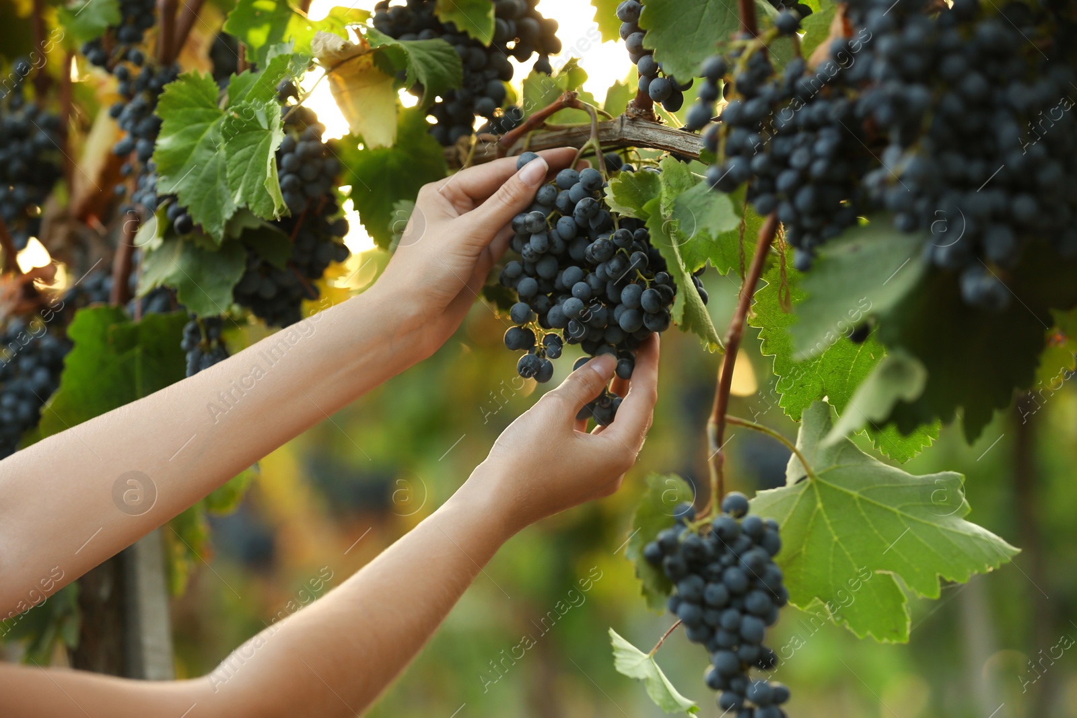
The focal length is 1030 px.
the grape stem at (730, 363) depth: 557 mm.
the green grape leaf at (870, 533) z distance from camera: 627 mm.
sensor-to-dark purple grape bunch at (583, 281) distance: 624 mm.
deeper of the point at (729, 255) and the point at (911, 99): The point at (729, 255).
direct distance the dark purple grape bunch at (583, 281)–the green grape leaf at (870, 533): 233 mm.
